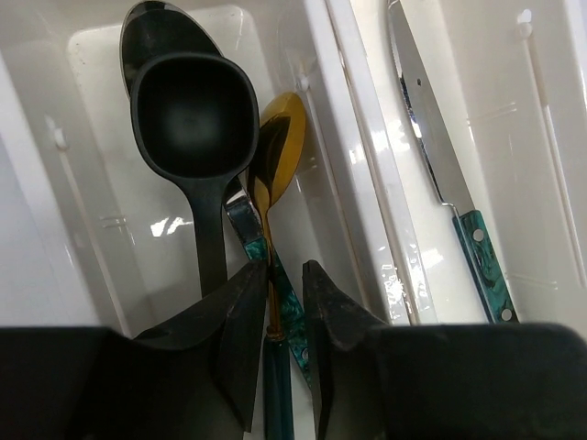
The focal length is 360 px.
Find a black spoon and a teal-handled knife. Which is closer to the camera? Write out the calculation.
Black spoon: pixel (193, 119), depth ≈ 13.3 cm
Teal-handled knife: pixel (431, 147), depth ≈ 17.9 cm
Depths: 13.3 < 17.9
Closer: black spoon
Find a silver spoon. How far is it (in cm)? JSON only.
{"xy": [151, 27], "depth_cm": 12.7}
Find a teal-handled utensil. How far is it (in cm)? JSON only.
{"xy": [292, 302], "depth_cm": 15.8}
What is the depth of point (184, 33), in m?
0.129
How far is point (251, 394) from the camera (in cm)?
10.9
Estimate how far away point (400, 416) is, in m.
0.029
